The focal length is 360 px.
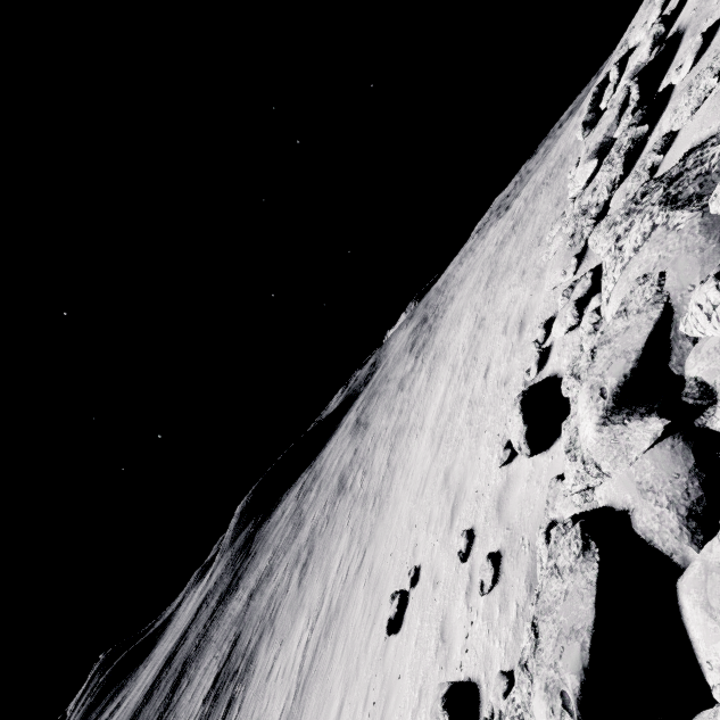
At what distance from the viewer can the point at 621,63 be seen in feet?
29.7

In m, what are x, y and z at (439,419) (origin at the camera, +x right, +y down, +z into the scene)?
(3.15, 2.33, 14.33)

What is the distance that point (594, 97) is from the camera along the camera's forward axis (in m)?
9.68

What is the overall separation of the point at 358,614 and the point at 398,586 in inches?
193

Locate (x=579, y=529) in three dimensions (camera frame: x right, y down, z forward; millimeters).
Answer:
(1557, 1200, 2582)

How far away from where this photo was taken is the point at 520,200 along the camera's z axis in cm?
2915

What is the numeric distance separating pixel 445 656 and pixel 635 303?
5395 millimetres

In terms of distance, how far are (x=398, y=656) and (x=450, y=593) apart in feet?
9.40

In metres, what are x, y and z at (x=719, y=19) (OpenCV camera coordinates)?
(4.68, -4.43, 4.76)

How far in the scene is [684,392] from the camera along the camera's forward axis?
2373mm

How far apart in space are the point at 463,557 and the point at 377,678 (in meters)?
5.15

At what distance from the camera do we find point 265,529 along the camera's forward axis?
2796 inches

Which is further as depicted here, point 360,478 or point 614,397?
point 360,478

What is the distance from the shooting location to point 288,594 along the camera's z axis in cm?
3195

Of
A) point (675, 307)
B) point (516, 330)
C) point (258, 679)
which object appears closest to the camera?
point (675, 307)

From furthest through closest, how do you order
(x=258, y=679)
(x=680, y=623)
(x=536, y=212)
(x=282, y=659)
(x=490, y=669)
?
(x=258, y=679)
(x=282, y=659)
(x=536, y=212)
(x=490, y=669)
(x=680, y=623)

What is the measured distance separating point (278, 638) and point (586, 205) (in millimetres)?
33655

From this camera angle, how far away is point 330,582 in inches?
871

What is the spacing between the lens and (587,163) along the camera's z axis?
22.7ft

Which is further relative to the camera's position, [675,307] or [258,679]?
[258,679]

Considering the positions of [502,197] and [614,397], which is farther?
[502,197]

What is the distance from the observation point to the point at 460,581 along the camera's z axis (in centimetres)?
580

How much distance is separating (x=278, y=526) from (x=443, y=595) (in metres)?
62.9
